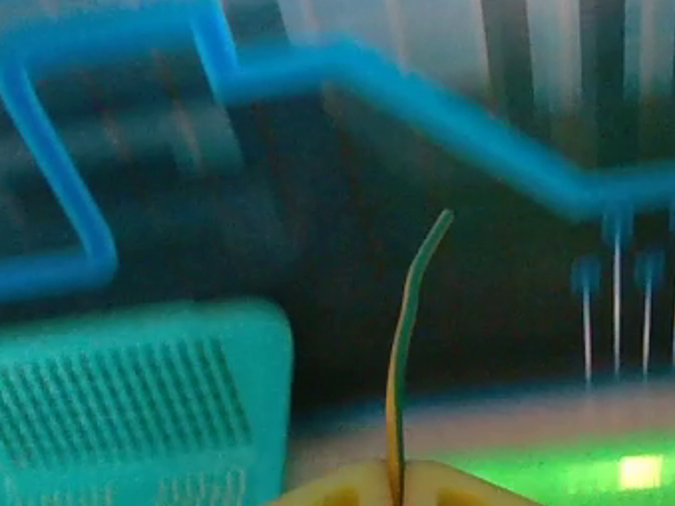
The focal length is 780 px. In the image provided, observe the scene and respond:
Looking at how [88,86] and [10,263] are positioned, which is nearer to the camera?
[88,86]

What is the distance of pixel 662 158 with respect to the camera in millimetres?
389

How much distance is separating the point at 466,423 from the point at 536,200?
0.175 m

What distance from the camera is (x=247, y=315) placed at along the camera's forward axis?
0.457 m

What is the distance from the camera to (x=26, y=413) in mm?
510

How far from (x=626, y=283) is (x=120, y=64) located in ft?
0.996

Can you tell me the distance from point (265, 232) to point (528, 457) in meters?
0.182

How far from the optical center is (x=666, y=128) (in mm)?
376

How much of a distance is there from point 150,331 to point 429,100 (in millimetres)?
219

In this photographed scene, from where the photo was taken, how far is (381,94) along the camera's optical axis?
371 millimetres

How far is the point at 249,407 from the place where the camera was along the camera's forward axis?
492 mm

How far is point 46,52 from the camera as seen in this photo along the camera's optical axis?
0.365 metres

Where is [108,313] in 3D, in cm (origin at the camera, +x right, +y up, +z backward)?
(-13.8, -3.6, -48.3)

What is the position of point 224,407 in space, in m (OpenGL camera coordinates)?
(-0.070, -0.096, -0.497)

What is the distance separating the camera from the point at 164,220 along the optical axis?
432 mm

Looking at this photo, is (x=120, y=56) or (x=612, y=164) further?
(x=612, y=164)

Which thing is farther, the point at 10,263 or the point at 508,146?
the point at 10,263

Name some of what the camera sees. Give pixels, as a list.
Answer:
- cable [405,343]
